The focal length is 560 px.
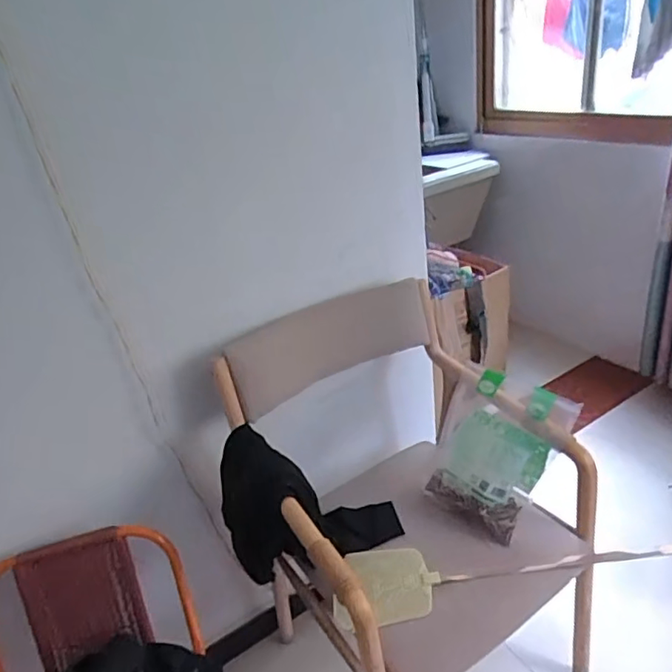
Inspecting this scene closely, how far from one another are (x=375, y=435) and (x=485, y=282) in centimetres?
58.5

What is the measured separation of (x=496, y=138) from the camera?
2.67 m

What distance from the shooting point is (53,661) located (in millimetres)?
965

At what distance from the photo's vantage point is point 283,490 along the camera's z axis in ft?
3.37

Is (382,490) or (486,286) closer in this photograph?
(382,490)

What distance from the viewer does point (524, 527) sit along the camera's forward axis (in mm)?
1079

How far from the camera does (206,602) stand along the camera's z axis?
1309 millimetres

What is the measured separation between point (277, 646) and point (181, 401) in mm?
692

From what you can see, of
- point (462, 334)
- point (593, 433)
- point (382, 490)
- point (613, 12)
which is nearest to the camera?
point (382, 490)

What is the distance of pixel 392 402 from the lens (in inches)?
50.70

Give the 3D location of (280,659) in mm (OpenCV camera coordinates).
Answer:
(-133, 773, 1339)

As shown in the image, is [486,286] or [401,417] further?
[486,286]

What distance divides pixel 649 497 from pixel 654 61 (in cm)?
145.3

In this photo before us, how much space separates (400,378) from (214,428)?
42.1cm

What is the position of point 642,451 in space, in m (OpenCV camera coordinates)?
(0.990, 0.374, 1.809)

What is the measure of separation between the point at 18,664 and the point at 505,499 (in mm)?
893

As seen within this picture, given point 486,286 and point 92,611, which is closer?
point 92,611

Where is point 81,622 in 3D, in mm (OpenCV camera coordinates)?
(-441, 496, 973)

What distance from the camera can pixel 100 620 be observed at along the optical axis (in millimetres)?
980

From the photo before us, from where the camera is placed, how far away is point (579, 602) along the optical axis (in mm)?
1314

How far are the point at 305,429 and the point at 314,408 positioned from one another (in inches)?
2.10

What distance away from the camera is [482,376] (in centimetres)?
112.6

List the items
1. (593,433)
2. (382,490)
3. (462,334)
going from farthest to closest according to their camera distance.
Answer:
1. (593,433)
2. (462,334)
3. (382,490)
